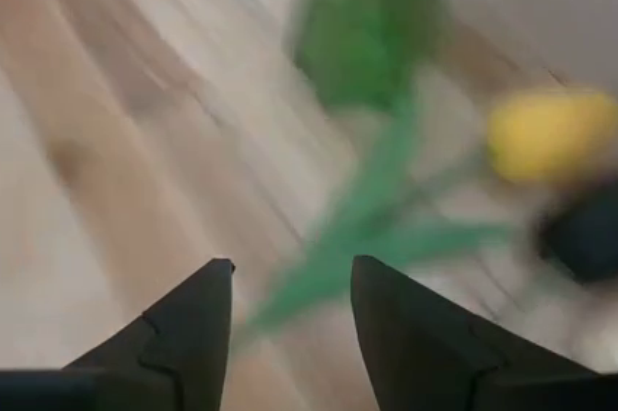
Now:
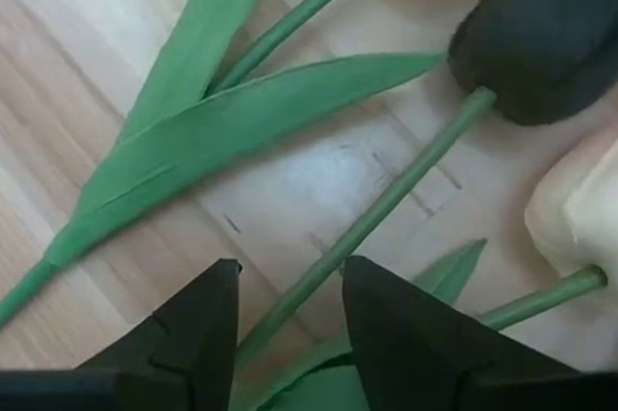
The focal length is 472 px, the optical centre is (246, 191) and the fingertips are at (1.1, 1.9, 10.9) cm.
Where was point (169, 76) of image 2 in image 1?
[336, 212]
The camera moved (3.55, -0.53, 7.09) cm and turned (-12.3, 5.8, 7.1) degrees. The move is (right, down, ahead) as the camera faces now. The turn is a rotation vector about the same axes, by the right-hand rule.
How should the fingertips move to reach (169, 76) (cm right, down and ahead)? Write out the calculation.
Same point in image 1: (336, 212)
Lens distortion: small
Without the rotation = (336, 212) rotated by (12.3, -5.8, -7.1) degrees = (284, 102)
Shift in x = 284 - 169 = 115 px
Pixels from centre = 284 - 246 = 38 px
Depth = (focal length * move right - pixels from centre * move ahead) / shift = (472 * 3.55 - 38 * 7.09) / 115 = (1675.6 - 269.42) / 115 = 1406.18 / 115 = 12.2 cm
Right of the camera = (x - centre x) * depth / focal length = (169 - 246) * 12.2 / 472 = -2.0 cm
Down from the camera = (y - centre y) * depth / focal length = (76 - 191) * 12.2 / 472 = -3.0 cm
Offset = (right, down, depth) - fingertips = (-2.0, -3.0, 12.2) - (1.1, 1.9, 10.9) = (-3.1, -4.9, 1.3) cm
Between the fingers? no
